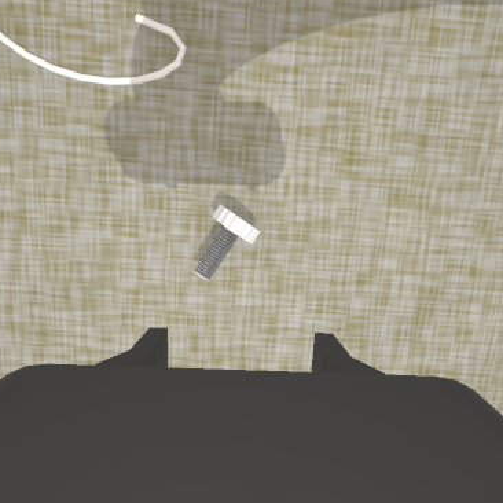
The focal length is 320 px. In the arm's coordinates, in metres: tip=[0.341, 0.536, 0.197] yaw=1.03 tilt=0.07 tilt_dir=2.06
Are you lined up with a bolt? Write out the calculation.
Bolt: pixel (224, 241)
Spot straight below the gripper: (236, 263)
Gap right in the picture ≈ -0.012 m
Gap up in the picture ≈ 0.027 m
Picture right, in the arm's axes = (cos(yaw), sin(yaw)) = (cos(1.03), sin(1.03)) = (0.515, 0.857)
Picture up, in the arm's axes = (-sin(yaw), cos(yaw)) = (-0.857, 0.515)
Move = gap right × picture right + gap up × picture up = -0.012 × (0.515, 0.857) + 0.027 × (-0.857, 0.515) = (-0.029, 0.004) m
Target = tip + move = (0.341, 0.536) + (-0.029, 0.004) = (0.312, 0.540) m
Distance to move = √((-0.029)² + 0.004²) = 0.029 m
Lined up (within 0.02 m)? 0.029 ≥ 0.02, so no
